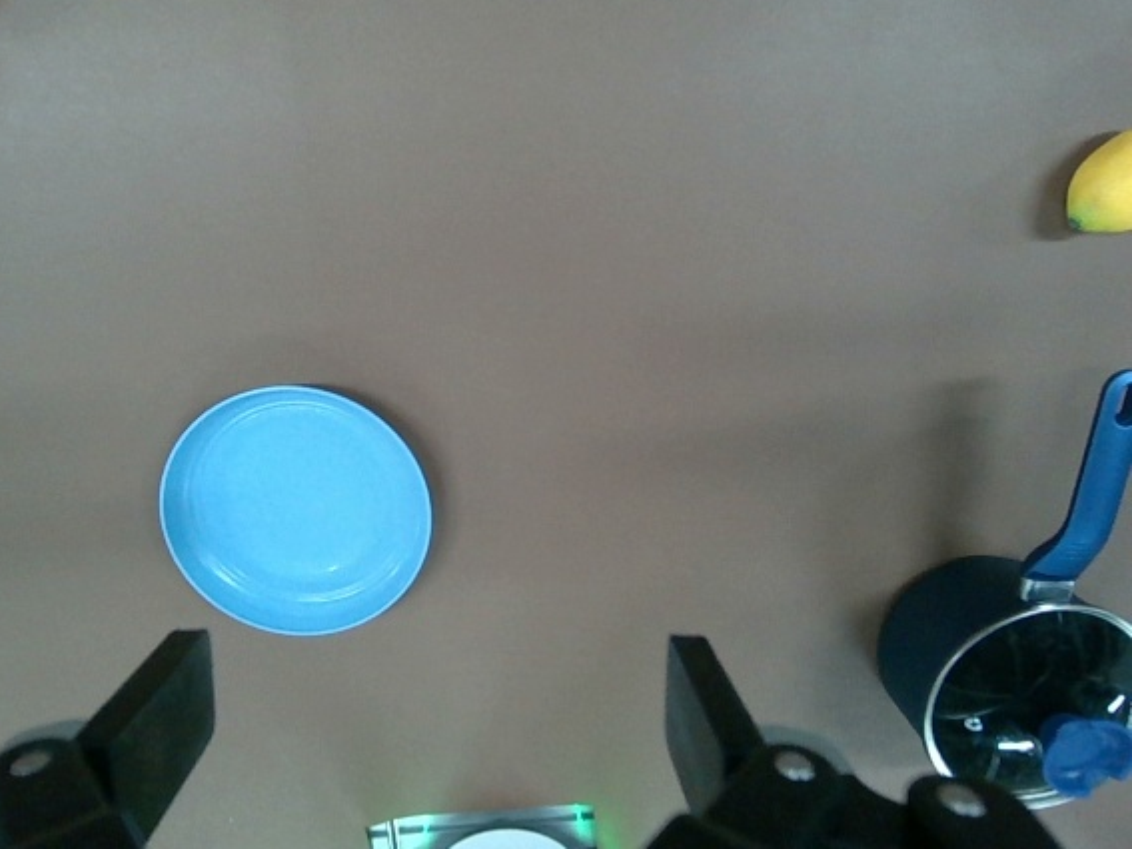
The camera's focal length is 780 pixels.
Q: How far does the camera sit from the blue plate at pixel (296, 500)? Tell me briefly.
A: The blue plate at pixel (296, 500) lies at roughly 58.1 cm from the camera.
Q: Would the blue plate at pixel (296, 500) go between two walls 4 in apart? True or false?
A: false
